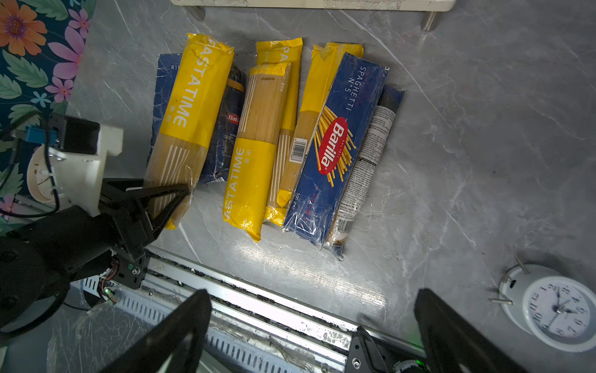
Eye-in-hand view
**Question:** Give the straight-line distance between the yellow Pastatime bag near x=193, y=106 and the tool tip.
A) 0.06 m
B) 0.10 m
C) 0.17 m
D) 0.31 m
**Answer:** D

